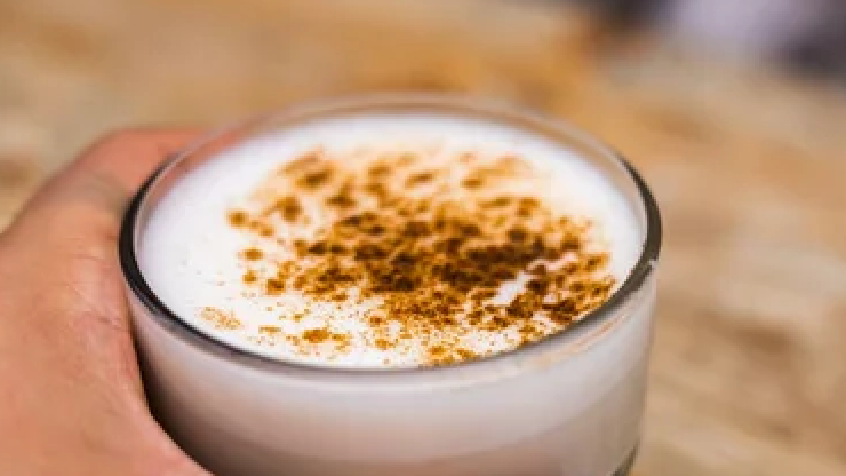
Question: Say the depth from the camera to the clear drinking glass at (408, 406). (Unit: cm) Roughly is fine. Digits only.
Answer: 28

